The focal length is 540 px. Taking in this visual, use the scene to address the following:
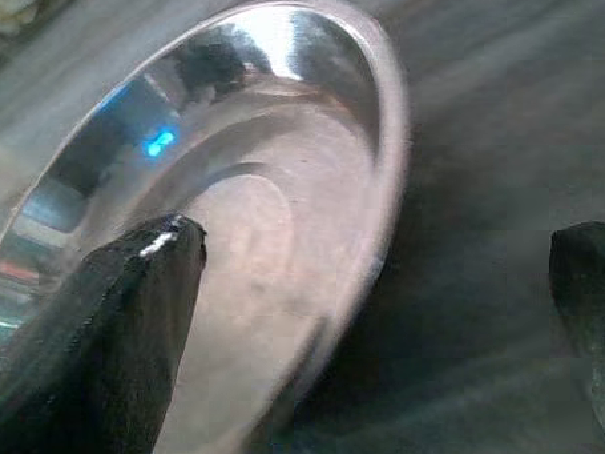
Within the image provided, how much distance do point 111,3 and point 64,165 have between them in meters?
0.281

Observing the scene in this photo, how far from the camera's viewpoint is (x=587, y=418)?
8.6 centimetres

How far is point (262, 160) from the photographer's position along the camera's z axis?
0.588ft

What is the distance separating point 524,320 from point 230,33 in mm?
127

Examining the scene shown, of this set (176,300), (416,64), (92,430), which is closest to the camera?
(92,430)

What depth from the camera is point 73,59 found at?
42.1 cm

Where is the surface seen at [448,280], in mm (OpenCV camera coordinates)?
(31, 11, 114)

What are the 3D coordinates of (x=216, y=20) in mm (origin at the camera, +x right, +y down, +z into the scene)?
(-28, -67, 174)

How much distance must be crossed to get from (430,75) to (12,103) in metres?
0.421

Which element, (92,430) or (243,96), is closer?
(92,430)

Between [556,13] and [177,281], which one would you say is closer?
[177,281]

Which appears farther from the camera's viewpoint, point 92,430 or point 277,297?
point 277,297

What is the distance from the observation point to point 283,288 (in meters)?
0.145

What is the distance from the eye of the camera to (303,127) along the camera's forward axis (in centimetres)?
17.1

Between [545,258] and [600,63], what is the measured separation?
0.053 m

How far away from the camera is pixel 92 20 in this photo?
1.453 ft

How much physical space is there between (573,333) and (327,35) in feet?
0.308

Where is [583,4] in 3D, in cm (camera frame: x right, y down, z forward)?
(7.3, -5.7, 13.3)

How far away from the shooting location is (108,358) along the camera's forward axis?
66 mm

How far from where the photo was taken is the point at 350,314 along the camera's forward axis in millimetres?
85

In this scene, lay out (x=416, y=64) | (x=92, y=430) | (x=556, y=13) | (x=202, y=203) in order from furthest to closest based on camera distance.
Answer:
(x=202, y=203) > (x=416, y=64) > (x=556, y=13) > (x=92, y=430)

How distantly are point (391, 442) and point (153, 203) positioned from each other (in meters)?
0.136

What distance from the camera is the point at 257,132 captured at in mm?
185
